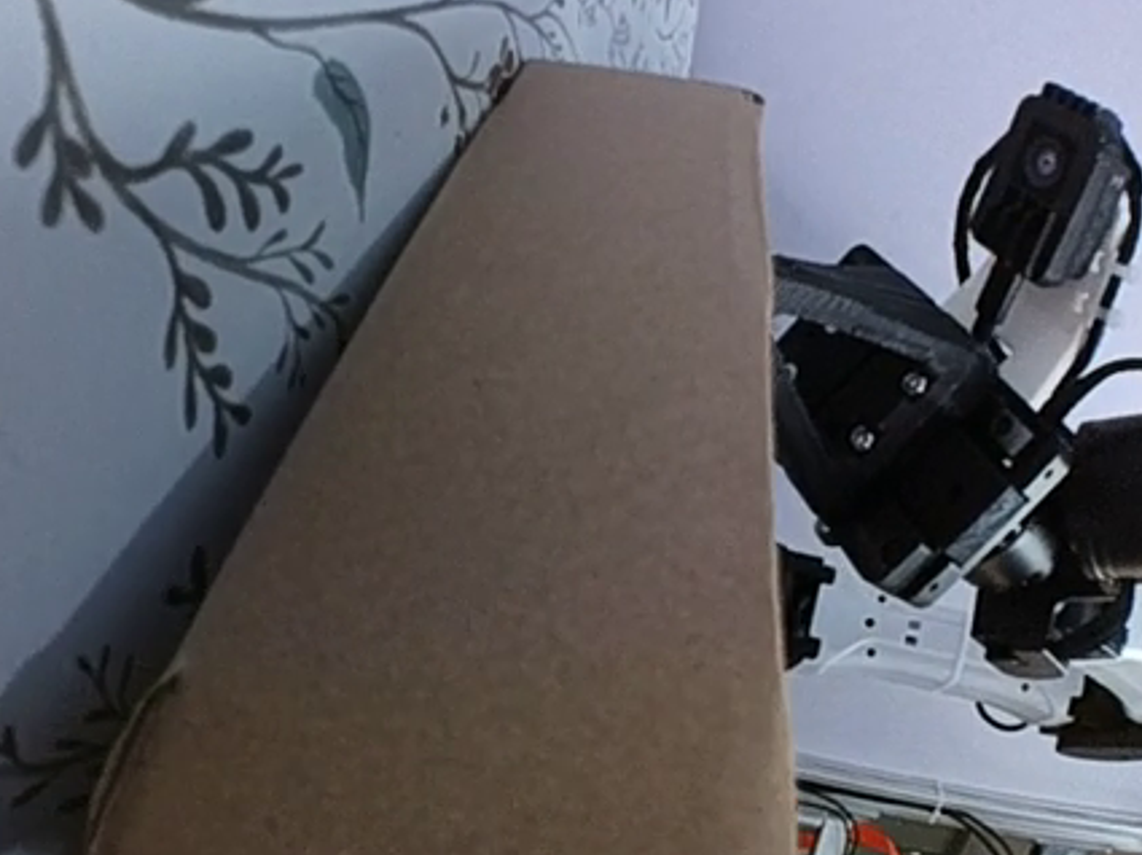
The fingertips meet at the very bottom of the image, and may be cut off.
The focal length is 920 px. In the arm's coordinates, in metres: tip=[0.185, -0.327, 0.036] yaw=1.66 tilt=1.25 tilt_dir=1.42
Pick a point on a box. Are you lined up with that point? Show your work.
Box: pixel (458, 756)
Going straight down, the gripper lands at: (169, 732)
Gap right in the image ≈ -0.005 m (as if seen from straight overhead; perspective puts the point's pixel right of the landing spot)
Gap up in the image ≈ 0.032 m (as if seen from straight overhead; perspective puts the point's pixel below the landing spot)
Image right, in the arm's axes = (cos(yaw), sin(yaw)) = (cos(1.66), sin(1.66)) = (-0.089, 0.996)
Image up, in the arm's axes = (-sin(yaw), cos(yaw)) = (-0.996, -0.089)
Move = gap right × image right + gap up × image up = -0.005 × (-0.089, 0.996) + 0.032 × (-0.996, -0.089) = (-0.031, -0.008) m
Target = tip + move = (0.185, -0.327) + (-0.031, -0.008) = (0.154, -0.335) m
Distance to move = √((-0.031)² + (-0.008)²) = 0.032 m
Lined up (within 0.02 m)? 0.032 ≥ 0.02, so no
